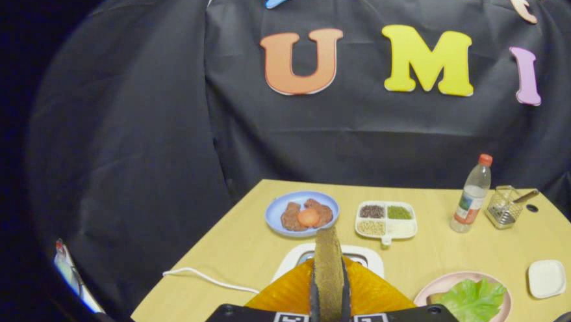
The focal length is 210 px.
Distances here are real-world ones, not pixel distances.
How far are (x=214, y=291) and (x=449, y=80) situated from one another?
0.994 metres

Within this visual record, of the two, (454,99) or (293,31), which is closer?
(454,99)

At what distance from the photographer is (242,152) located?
857mm

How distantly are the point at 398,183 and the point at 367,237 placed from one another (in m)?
0.387

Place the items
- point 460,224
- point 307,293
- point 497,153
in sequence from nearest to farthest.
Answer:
point 307,293
point 460,224
point 497,153

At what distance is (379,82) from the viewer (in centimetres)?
63.3

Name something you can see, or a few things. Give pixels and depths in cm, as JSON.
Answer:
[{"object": "bottle", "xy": [472, 196], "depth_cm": 32.5}, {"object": "wooden table", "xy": [228, 255], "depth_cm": 43.5}, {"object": "white toaster", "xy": [364, 254], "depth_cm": 21.4}, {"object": "pink plate", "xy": [436, 286], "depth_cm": 23.7}, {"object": "blue plate", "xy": [275, 210], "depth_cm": 58.1}]

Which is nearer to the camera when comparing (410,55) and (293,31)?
(410,55)

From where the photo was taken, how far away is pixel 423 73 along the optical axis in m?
0.562

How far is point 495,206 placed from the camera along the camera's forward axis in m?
0.339

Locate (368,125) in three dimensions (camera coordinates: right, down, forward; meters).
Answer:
(0.290, -0.147, 0.694)

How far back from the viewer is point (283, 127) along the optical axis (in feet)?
2.573

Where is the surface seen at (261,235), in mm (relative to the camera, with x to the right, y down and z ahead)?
(-70, 212, 502)

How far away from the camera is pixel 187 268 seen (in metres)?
0.383

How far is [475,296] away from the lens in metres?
0.162

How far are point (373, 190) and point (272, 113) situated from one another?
488 millimetres

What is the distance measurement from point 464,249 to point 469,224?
0.264ft

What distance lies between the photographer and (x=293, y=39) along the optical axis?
0.669 m
